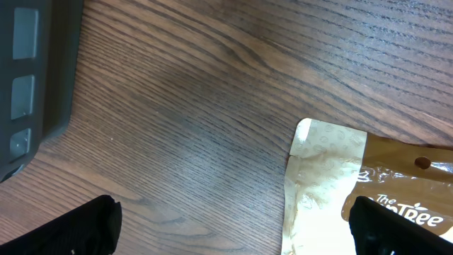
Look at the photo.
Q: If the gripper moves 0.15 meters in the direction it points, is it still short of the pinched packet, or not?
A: no
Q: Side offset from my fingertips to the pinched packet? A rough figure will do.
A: 0.09 meters to the right
